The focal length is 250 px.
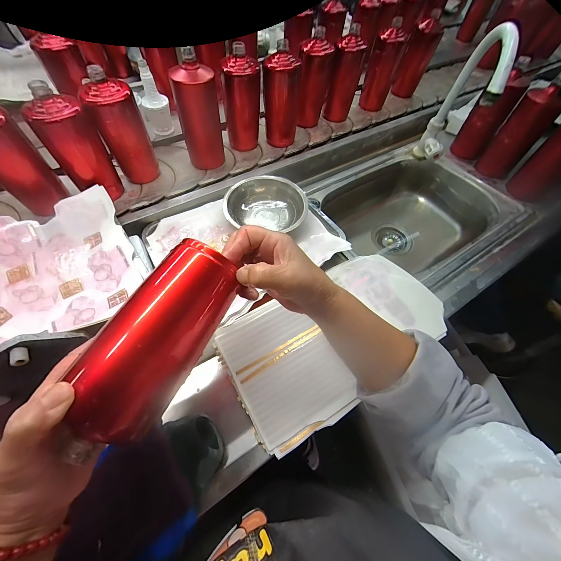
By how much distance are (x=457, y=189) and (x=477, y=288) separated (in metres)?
0.369

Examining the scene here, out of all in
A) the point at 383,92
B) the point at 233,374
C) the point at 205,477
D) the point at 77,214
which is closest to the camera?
the point at 205,477

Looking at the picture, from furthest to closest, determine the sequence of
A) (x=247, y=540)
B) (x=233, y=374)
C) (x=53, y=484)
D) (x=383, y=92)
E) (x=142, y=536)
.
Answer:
(x=383, y=92) > (x=233, y=374) > (x=142, y=536) > (x=247, y=540) > (x=53, y=484)

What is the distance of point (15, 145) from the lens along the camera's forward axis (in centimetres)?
42.0

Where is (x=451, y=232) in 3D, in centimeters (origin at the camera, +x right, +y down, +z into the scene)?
(46.1, -13.0, 68.6)

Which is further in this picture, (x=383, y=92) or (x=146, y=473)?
(x=383, y=92)

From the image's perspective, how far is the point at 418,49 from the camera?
792 millimetres

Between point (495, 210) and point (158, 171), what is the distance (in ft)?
2.722

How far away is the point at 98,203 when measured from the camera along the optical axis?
0.468 metres

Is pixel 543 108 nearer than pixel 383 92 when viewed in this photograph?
Yes

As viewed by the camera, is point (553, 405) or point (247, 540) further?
point (553, 405)

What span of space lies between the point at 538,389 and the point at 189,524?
1353 mm

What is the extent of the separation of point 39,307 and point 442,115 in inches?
35.92

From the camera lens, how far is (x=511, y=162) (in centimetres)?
66.5

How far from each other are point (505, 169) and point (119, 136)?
0.934 metres

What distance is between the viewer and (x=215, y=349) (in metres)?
0.382

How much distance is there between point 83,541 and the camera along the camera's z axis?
9.91 inches

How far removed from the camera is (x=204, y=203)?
0.550m

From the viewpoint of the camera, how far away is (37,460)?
175 millimetres

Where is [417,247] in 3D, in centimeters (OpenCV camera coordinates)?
(36.0, -8.7, 67.1)

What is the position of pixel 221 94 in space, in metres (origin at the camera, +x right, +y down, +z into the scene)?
(-0.128, -0.405, 0.554)

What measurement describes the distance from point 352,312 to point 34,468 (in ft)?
0.919

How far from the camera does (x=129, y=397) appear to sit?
196 mm
